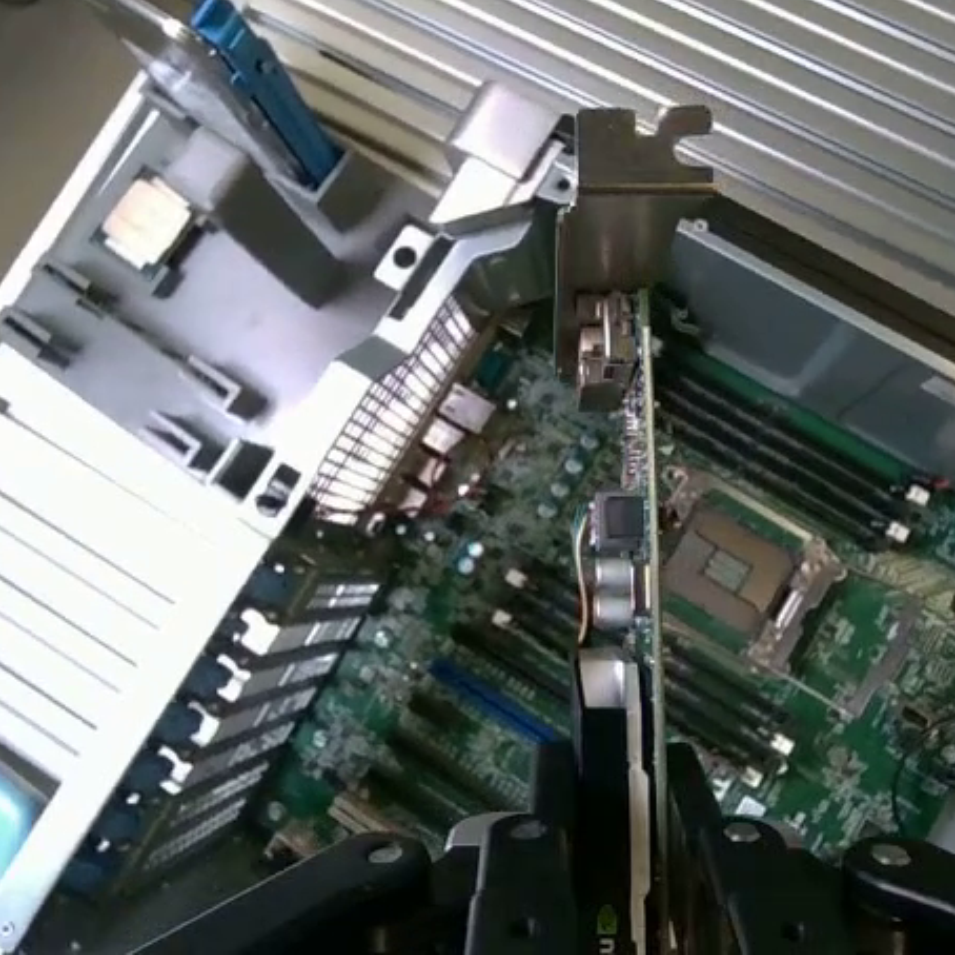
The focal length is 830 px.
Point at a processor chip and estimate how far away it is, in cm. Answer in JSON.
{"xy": [728, 571], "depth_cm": 41.0}
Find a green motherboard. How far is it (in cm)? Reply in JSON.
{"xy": [423, 733], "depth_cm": 41.4}
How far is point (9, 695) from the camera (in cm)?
45.3
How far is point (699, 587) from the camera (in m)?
0.410
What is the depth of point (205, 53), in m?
0.341
